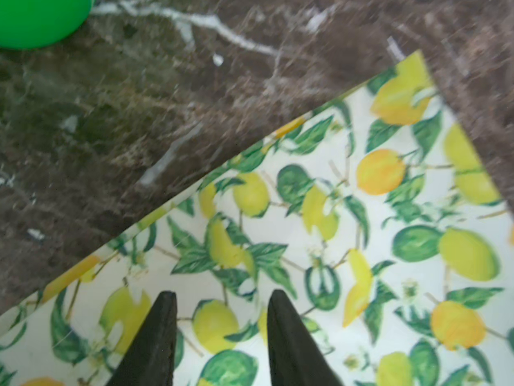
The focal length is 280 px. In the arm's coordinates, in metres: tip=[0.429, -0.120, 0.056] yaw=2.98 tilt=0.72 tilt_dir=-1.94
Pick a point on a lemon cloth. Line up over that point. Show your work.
Lemon cloth: pixel (359, 214)
Spot straight below the gripper: (204, 287)
Error right in the picture ≈ 0.079 m
Error up in the picture ≈ 0.031 m
Picture right, in the arm's axes = (cos(yaw), sin(yaw)) = (cos(2.98), sin(2.98)) = (-0.987, 0.161)
Picture up, in the arm's axes = (-sin(yaw), cos(yaw)) = (-0.161, -0.987)
Move = error right × picture right + error up × picture up = 0.079 × (-0.987, 0.161) + 0.031 × (-0.161, -0.987) = (-0.083, -0.018) m
Goal = tip + move = (0.429, -0.120) + (-0.083, -0.018) = (0.346, -0.138) m
Distance to move = √((-0.083)² + (-0.018)²) = 0.085 m
Lined up before the move (within 0.02 m)? 0.085 ≥ 0.02, so no
